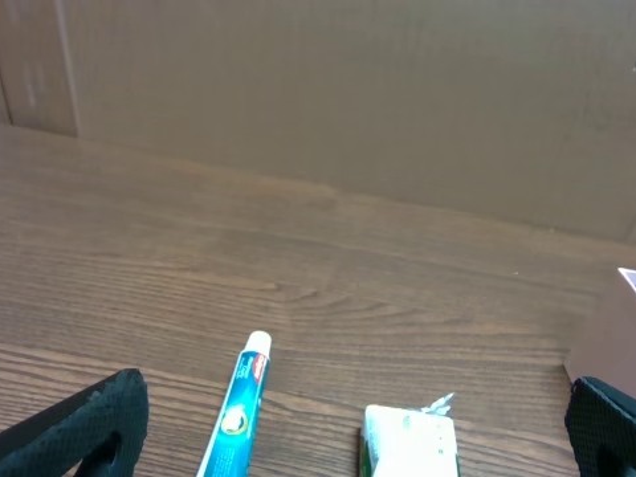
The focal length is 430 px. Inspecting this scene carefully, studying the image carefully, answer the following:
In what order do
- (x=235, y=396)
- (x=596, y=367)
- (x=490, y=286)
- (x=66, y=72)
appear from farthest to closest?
(x=66, y=72) > (x=490, y=286) > (x=596, y=367) > (x=235, y=396)

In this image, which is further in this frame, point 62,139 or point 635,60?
point 62,139

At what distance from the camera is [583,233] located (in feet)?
1.958

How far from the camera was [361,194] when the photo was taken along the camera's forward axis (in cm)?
61.2

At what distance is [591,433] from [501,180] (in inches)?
21.59

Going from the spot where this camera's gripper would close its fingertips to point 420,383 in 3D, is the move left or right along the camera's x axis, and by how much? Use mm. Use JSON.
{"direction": "right", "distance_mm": 70}

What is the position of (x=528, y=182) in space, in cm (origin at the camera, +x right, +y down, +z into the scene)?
(29.2, -7.8, 57.2)

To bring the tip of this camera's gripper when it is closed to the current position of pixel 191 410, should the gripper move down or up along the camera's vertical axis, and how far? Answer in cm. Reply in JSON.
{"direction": "down", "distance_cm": 7.6}

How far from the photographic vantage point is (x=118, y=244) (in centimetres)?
43.4

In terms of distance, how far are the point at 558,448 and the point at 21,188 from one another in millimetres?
574

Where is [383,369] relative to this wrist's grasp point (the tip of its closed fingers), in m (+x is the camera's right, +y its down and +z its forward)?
(0.043, 0.068, 0.237)

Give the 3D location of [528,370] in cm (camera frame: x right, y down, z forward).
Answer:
(17.7, 11.1, 34.6)

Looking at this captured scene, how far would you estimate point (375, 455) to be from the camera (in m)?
0.238

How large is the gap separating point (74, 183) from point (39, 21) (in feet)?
0.750

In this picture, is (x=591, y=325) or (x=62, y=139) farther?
(x=62, y=139)

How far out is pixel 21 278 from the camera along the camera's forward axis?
37.4 cm

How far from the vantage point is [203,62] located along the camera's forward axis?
566 millimetres

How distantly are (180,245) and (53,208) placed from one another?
147mm

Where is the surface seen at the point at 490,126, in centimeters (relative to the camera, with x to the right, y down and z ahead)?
(22.6, -14.6, 54.3)

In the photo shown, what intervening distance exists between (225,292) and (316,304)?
80mm

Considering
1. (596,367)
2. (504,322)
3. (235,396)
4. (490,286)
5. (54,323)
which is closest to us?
(235,396)

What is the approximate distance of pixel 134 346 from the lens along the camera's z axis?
32.4 centimetres

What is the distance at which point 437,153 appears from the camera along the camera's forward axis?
573 mm

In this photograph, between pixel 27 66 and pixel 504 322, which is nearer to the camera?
pixel 504 322

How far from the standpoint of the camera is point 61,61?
1.971 ft

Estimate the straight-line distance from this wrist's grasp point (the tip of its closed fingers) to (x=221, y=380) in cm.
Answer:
23.3

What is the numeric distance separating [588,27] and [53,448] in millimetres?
601
